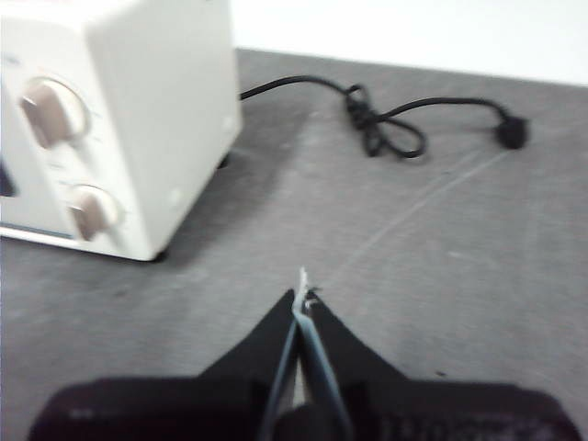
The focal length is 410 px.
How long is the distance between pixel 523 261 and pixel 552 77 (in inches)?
16.33

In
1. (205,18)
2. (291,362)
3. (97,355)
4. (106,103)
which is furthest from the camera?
(205,18)

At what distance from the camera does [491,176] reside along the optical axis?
1.512ft

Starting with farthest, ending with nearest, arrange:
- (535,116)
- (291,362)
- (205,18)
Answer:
(535,116), (205,18), (291,362)

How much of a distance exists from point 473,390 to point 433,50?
689mm

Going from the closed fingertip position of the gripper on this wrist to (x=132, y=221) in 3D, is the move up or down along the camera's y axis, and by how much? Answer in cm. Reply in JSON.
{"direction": "up", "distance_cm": 2.4}

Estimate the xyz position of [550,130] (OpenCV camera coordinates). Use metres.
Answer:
(0.322, -0.115, 0.538)

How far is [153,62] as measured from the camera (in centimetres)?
27.0

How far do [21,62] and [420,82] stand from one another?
1.795 ft

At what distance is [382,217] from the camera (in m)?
0.41

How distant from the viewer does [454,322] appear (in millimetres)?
319

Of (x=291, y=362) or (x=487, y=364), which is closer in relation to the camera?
(x=291, y=362)

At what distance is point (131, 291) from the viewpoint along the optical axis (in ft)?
1.09

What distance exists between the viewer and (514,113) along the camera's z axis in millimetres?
569

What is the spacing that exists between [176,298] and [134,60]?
177mm

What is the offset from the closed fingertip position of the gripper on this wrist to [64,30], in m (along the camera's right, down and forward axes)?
(-0.116, -0.118, 0.070)

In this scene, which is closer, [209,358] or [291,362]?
[291,362]

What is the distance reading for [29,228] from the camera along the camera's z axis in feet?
1.04

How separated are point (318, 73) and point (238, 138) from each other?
0.731 feet

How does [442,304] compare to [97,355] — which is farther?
[442,304]

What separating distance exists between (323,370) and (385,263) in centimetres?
28.5

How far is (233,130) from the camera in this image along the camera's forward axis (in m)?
0.44

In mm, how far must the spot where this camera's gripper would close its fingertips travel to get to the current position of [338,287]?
213

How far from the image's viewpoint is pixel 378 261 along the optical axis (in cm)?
36.4

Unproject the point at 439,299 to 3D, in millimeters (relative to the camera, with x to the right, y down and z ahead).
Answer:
(111, 65, 334)

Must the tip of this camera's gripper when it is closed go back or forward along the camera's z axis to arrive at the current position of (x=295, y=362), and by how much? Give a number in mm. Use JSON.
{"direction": "back", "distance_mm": 22}

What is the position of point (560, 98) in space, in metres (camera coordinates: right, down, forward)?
(0.378, -0.176, 0.606)
